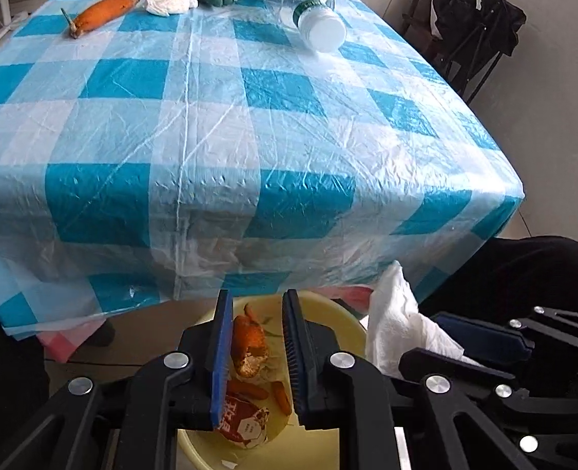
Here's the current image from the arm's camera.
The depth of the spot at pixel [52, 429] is 4.7 cm.
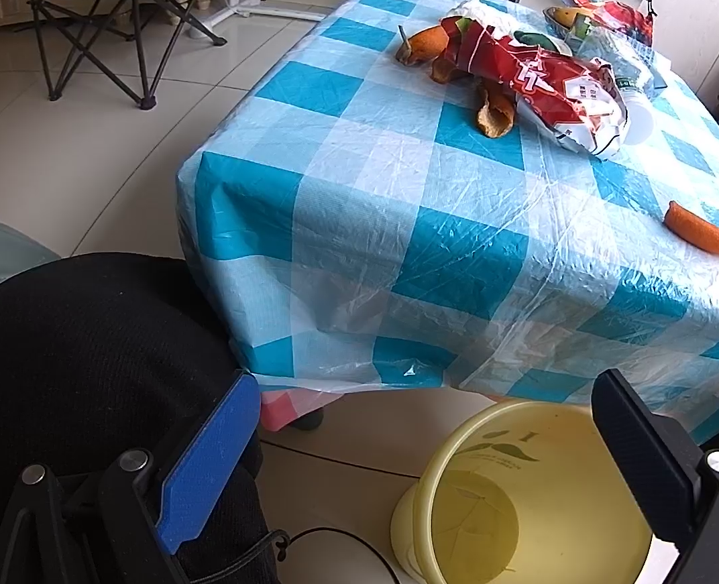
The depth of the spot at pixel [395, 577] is 45.4 cm.
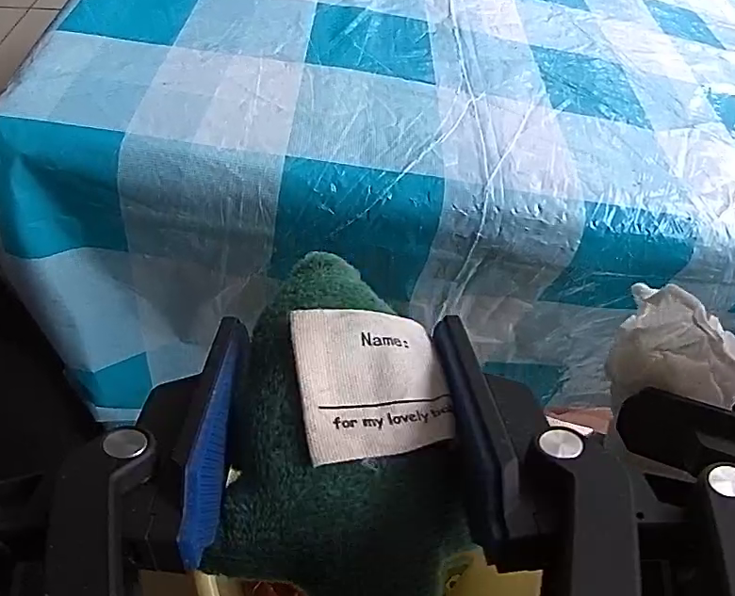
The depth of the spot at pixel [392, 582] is 9.0 cm.
